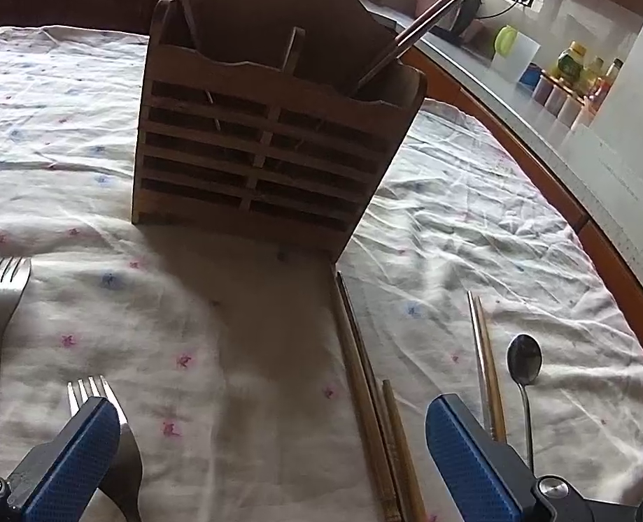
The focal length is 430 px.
The spot at (x=87, y=343) vs the spot at (x=326, y=142): is the first one nearer the camera? -> yes
distance camera the spot at (x=595, y=432)
Report lengths in centimetres. Leave out the unit. -> 27
What's the spatial distance between the spot at (x=326, y=142) and the spot at (x=343, y=177), in centimetres? Leave out the unit. -> 3
If I'm looking through this camera, how far away is the spot at (x=157, y=313), in centimetres? Leave out the unit. -> 21
Can you see whether the spot at (x=343, y=177) or the spot at (x=197, y=454) is farther from the camera? -> spot at (x=343, y=177)
Tell me the distance from the viewpoint to the spot at (x=527, y=458). Report lengths in centimetres. Leave out the unit. -> 23
how far apart the spot at (x=527, y=458) and the spot at (x=197, y=454)
Report lengths in centimetres. Leave out the unit. -> 20
